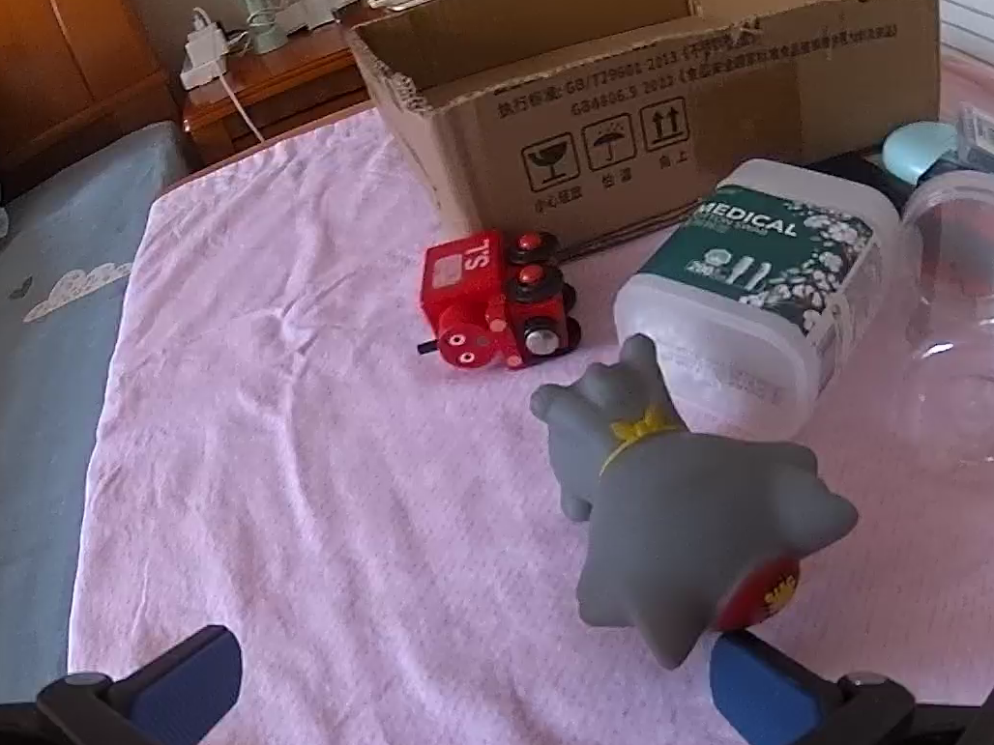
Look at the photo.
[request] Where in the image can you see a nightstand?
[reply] (273, 85)
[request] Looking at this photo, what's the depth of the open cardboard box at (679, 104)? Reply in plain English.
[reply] Maybe 0.240 m.
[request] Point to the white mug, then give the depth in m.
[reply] I don't see a white mug.
